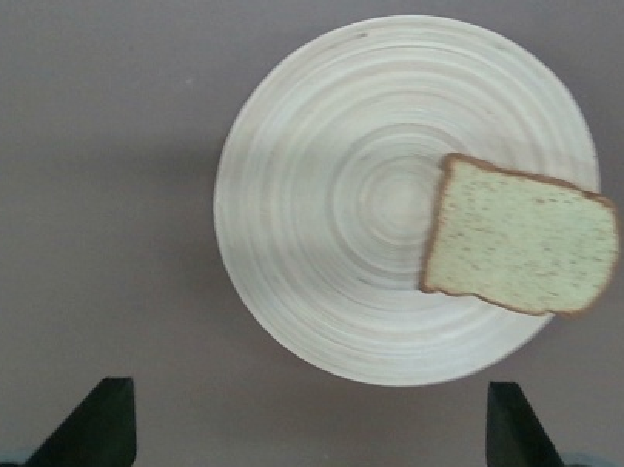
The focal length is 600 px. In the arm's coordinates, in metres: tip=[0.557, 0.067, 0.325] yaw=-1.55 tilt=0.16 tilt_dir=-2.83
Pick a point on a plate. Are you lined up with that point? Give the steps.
Plate: pixel (335, 148)
Going straight down, the gripper lands at: (320, 151)
Gap right in the image ≈ 0.011 m
Gap up in the image ≈ 0.002 m
Image right, in the arm's axes = (cos(yaw), sin(yaw)) = (cos(-1.55), sin(-1.55)) = (0.021, -1.000)
Image up, in the arm's axes = (-sin(yaw), cos(yaw)) = (1.000, 0.021)
Move = gap right * image right + gap up * image up = 0.011 * (0.021, -1.000) + 0.002 * (1.000, 0.021) = (0.002, -0.011) m
Goal = tip + move = (0.557, 0.067) + (0.002, -0.011) = (0.559, 0.056) m
Distance to move = sqrt(0.002^2 + (-0.011)^2) = 0.011 m
Lined up (within 0.02 m)? 0.011 < 0.02, so yes
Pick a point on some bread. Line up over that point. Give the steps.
Bread: pixel (526, 244)
Going straight down, the gripper lands at: (320, 151)
Gap right in the image ≈ 0.159 m
Gap up in the image ≈ -0.072 m
Image right, in the arm's axes = (cos(yaw), sin(yaw)) = (cos(-1.55), sin(-1.55)) = (0.021, -1.000)
Image up, in the arm's axes = (-sin(yaw), cos(yaw)) = (1.000, 0.021)
Move = gap right * image right + gap up * image up = 0.159 * (0.021, -1.000) + (-0.072) * (1.000, 0.021) = (-0.069, -0.161) m
Goal = tip + move = (0.557, 0.067) + (-0.069, -0.161) = (0.488, -0.094) m
Distance to move = sqrt((-0.069)^2 + (-0.161)^2) = 0.175 m
Lined up before moving (within 0.02 m)? 0.175 >= 0.02, so no
